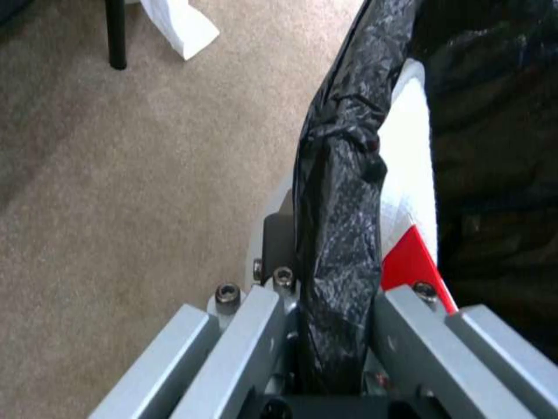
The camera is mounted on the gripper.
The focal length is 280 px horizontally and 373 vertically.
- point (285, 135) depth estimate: 57.7 cm
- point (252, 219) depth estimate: 48.8 cm
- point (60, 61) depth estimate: 42.6 cm
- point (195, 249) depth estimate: 42.9 cm
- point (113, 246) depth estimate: 38.3 cm
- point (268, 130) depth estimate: 56.1 cm
